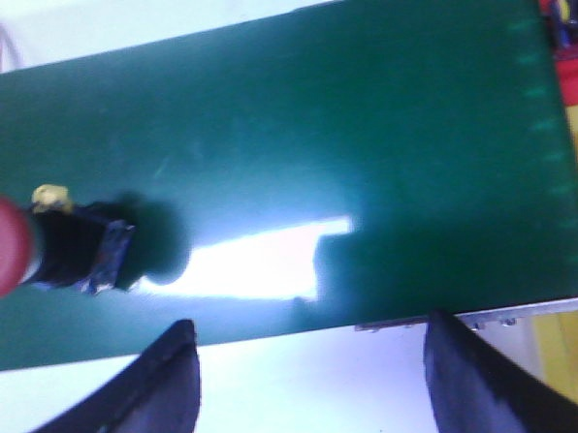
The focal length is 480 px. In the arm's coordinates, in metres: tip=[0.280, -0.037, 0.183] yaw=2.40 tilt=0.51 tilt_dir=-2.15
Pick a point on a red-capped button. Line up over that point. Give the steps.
Red-capped button: pixel (16, 236)
Where the gripper would land: (338, 323)
Error right in the picture ≈ -0.103 m
Error up in the picture ≈ 0.035 m
Picture right, in the arm's axes = (cos(yaw), sin(yaw)) = (cos(2.40), sin(2.40)) = (-0.737, 0.675)
Picture up, in the arm's axes = (-sin(yaw), cos(yaw)) = (-0.675, -0.737)
Move = error right * picture right + error up * picture up = -0.103 * (-0.737, 0.675) + 0.035 * (-0.675, -0.737) = (0.052, -0.095) m
New position = tip + move = (0.280, -0.037) + (0.052, -0.095) = (0.332, -0.132) m
Distance to move = sqrt(0.052^2 + (-0.095)^2) = 0.108 m
Lined up before moving (within 0.02 m)? 0.108 >= 0.02, so no
